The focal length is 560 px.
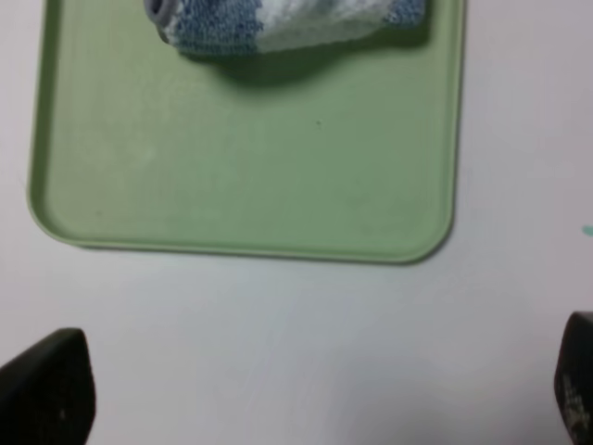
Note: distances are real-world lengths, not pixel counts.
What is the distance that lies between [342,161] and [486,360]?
0.155 m

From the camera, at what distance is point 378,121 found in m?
0.363

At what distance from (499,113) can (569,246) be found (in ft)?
0.308

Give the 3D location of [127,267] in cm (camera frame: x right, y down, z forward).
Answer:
(-11.0, 3.2, 37.3)

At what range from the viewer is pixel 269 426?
363 millimetres

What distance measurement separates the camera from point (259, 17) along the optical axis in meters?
0.322

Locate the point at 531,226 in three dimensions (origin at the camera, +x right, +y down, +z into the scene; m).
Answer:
(0.149, 0.005, 0.358)

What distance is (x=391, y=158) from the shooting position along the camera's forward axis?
362mm

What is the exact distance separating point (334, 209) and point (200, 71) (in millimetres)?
126

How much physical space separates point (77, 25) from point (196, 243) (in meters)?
0.166

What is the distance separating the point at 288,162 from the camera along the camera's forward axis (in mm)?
366

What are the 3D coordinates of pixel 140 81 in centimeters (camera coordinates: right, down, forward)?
(-10.2, -9.1, 37.4)

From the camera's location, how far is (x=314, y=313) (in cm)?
36.4

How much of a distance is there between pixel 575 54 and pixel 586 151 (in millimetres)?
62

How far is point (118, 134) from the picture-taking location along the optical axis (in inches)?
14.76

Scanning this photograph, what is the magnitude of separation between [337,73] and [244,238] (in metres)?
0.123

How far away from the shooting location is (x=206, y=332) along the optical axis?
1.208 feet

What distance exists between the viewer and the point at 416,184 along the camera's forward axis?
361 millimetres
